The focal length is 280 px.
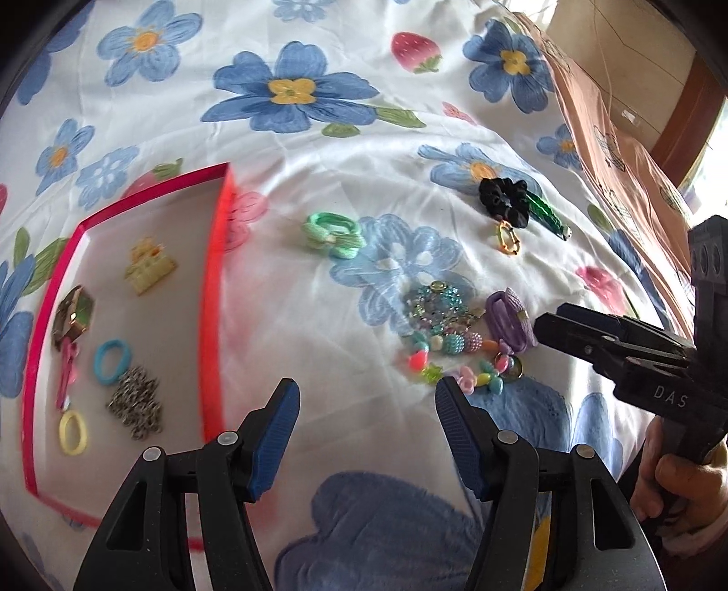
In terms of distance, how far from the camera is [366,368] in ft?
0.52

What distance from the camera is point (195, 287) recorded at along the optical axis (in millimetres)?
171

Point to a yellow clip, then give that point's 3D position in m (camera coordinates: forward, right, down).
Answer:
[148, 268], at (0.155, -0.160, -0.031)

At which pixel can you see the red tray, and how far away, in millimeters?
(213, 282), 155 millimeters

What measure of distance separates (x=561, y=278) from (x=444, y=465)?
211 millimetres

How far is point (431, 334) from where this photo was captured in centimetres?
18.0

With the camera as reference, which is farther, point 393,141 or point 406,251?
point 393,141

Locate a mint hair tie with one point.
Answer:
(334, 232)

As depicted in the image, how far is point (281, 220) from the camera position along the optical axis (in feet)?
0.70

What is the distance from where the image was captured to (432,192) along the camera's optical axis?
0.24 metres

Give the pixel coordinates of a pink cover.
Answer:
(605, 150)

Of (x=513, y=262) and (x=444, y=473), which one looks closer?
(x=444, y=473)

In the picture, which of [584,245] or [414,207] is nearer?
[414,207]

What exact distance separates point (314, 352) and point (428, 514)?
0.11m

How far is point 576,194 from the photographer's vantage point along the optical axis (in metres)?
0.42

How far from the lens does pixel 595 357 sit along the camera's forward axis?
0.11m

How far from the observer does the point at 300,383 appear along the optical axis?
0.15 metres

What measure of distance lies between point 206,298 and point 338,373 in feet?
0.28

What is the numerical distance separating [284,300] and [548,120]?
663mm

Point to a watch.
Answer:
[73, 313]

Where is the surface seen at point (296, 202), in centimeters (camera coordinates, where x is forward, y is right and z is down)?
(22.5, -6.3, -9.5)

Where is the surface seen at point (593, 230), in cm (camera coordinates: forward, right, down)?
(30.7, 33.3, -12.1)

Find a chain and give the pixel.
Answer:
(136, 402)
